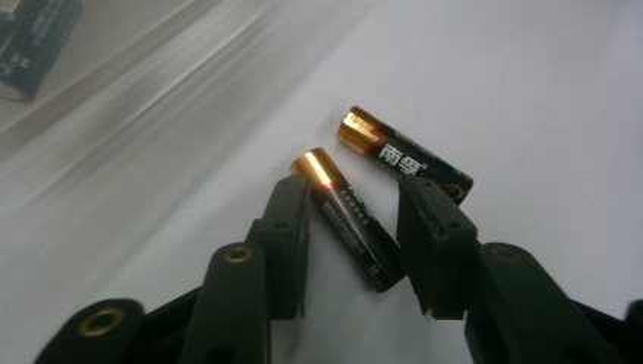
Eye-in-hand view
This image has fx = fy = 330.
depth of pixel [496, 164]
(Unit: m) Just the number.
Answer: 0.135
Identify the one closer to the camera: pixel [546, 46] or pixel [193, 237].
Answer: pixel [193, 237]
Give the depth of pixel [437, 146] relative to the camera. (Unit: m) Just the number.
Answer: 0.134
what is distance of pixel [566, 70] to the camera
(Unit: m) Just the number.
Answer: 0.159
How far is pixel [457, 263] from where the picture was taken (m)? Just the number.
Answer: 0.071
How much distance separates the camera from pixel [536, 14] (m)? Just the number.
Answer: 0.170
